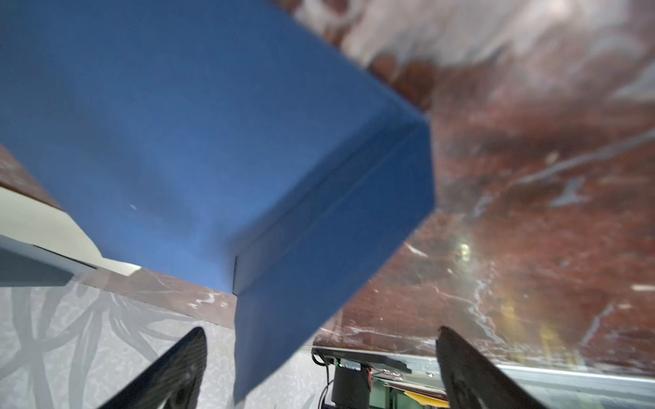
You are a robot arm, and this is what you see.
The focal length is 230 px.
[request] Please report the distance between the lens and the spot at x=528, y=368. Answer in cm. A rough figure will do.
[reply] Somewhere near 20 centimeters.
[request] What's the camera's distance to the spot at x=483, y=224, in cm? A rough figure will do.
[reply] It's about 6 centimeters away.
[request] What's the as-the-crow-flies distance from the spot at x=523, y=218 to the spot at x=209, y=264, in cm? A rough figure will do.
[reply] Just about 16 centimeters.
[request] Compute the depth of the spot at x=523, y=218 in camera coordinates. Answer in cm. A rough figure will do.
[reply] The camera is 6 centimeters from the spot at x=523, y=218.
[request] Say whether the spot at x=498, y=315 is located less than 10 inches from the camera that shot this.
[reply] yes
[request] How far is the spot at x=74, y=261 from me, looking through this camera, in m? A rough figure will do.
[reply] 0.26 meters.
